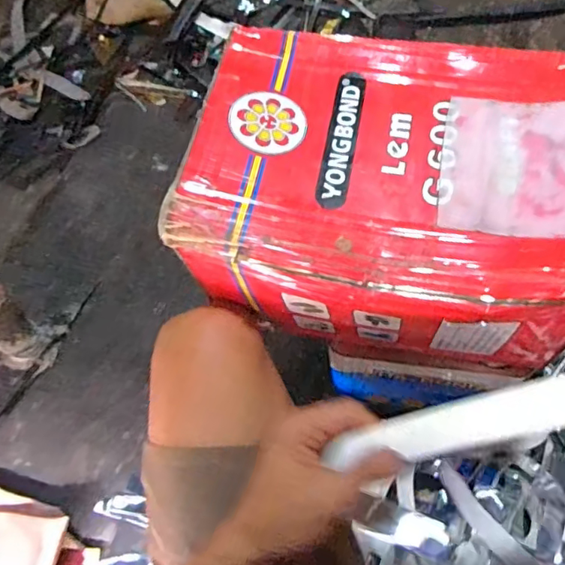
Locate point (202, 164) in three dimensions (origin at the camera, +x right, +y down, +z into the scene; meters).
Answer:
(-0.060, -0.098, 0.424)

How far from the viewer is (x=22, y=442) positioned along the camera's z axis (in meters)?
0.839

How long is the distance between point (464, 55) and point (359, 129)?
0.127m

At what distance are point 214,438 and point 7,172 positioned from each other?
0.851 m

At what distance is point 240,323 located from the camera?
1.655 feet

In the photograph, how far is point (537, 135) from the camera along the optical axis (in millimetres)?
408

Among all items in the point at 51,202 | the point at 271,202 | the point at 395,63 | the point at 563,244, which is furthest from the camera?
the point at 51,202

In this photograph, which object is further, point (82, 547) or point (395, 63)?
point (82, 547)

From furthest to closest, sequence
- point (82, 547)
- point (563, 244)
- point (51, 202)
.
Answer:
point (51, 202), point (82, 547), point (563, 244)

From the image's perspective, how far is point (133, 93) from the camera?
1.115 metres

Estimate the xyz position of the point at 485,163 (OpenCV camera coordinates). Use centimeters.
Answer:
(17.4, -10.3, 41.6)

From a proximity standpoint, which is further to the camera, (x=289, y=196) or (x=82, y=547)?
(x=82, y=547)

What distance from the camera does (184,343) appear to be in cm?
49.3

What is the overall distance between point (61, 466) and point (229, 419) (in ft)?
1.440

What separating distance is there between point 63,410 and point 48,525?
0.589 feet

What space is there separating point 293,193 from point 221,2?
1014mm

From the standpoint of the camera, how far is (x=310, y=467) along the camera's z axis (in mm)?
360

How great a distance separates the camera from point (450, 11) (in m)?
1.175

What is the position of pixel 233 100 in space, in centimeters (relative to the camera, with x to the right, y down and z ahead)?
(-3.9, -16.2, 45.1)

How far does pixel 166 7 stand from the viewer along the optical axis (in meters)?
1.213

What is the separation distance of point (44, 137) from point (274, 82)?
2.620 ft

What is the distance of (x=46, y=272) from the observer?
0.964 m

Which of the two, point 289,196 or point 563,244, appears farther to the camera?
point 289,196
